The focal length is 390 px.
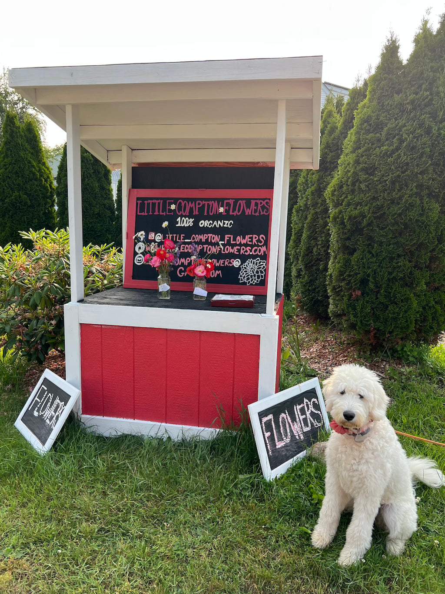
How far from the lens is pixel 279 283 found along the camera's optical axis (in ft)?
13.1

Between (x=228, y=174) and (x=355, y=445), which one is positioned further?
(x=228, y=174)

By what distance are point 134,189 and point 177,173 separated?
0.46 meters

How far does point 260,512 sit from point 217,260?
216 centimetres

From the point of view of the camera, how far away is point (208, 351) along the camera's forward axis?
268 centimetres

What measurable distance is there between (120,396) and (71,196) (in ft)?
4.91

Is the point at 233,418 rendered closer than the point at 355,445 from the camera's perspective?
No

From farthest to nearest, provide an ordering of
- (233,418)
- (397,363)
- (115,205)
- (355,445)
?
1. (115,205)
2. (397,363)
3. (233,418)
4. (355,445)

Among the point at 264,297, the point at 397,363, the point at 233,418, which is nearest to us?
the point at 233,418

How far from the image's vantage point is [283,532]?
2.02 meters

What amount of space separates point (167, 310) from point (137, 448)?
98cm

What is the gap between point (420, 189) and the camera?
3.76 metres

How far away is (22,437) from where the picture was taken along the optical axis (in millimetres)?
2805

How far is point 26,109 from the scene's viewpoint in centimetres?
2300

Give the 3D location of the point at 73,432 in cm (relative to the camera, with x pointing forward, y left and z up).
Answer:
(277, 107, -97)

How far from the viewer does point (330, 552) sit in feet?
6.22

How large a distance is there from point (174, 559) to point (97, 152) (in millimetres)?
3497

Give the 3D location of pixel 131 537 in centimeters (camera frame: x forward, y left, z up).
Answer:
(199, 47, -124)

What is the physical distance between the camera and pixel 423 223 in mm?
3750

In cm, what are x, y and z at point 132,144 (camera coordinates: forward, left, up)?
(381, 89, 150)

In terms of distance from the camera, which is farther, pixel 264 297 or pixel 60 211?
pixel 60 211

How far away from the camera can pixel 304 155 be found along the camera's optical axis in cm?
384

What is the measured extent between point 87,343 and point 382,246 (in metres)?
2.94
